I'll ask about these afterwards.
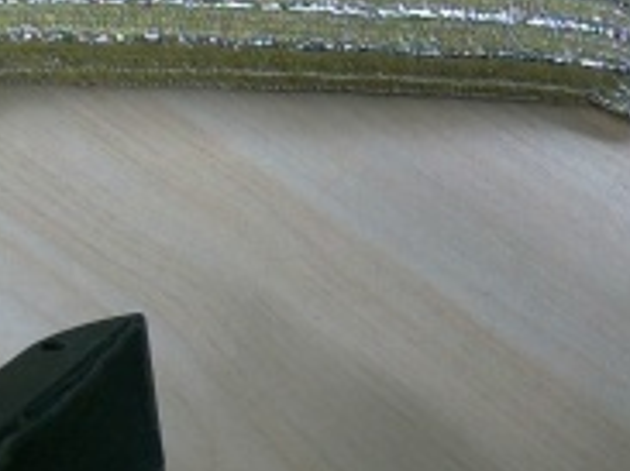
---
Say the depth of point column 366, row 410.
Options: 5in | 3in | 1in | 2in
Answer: 5in
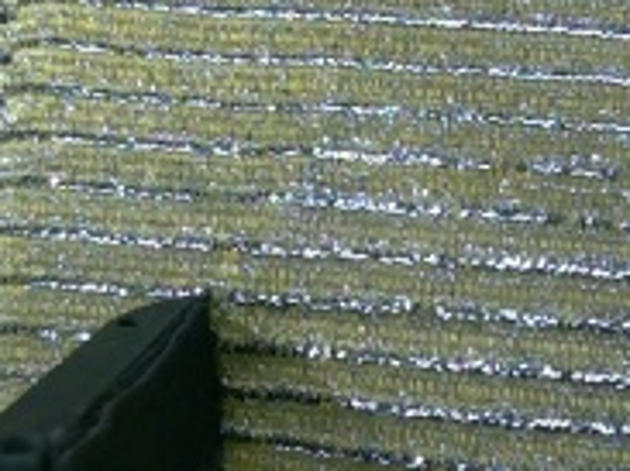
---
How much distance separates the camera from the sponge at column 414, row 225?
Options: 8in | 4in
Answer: 4in
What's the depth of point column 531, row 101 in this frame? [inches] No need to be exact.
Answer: 4in
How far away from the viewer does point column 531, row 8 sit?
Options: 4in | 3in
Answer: 4in
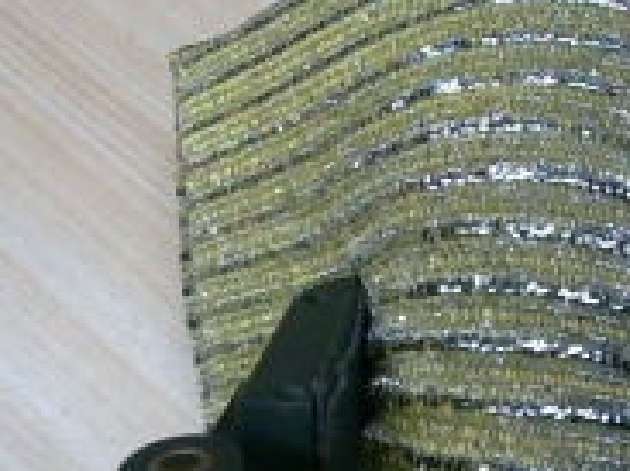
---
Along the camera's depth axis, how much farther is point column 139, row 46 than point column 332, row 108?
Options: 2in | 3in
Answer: 3in
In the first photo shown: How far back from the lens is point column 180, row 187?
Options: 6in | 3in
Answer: 6in
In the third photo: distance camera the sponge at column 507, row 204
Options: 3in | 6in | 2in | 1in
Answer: 3in
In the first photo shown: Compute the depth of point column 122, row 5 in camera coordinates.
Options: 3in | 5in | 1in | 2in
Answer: 5in
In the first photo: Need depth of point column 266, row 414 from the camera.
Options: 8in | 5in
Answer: 5in
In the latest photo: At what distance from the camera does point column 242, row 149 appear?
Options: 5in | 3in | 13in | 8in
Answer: 5in
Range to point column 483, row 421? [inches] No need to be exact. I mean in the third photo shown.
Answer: 3in
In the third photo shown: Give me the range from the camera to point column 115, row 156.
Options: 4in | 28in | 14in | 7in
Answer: 7in
